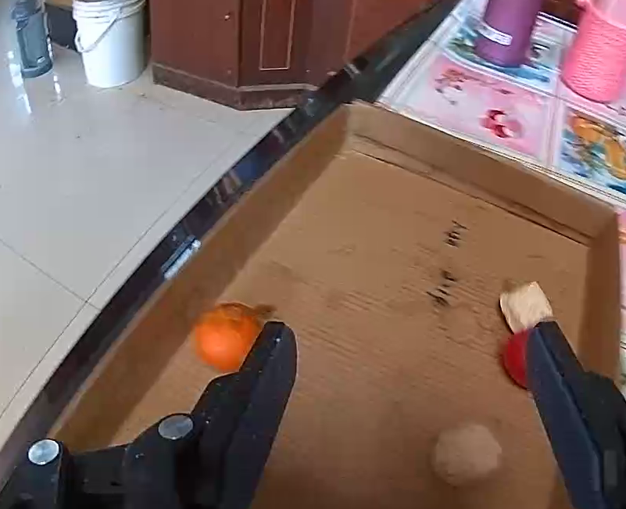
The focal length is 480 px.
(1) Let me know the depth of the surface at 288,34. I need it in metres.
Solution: Around 1.483 metres.
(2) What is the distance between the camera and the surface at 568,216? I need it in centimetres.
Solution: Around 29.1 centimetres.
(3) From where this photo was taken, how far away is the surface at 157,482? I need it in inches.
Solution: Around 2.7 inches.
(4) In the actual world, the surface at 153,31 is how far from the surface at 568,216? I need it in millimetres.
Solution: Around 1697 millimetres.
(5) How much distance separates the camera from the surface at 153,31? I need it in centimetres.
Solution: Around 157.8 centimetres.
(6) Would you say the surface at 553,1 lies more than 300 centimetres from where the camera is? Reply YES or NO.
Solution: NO.
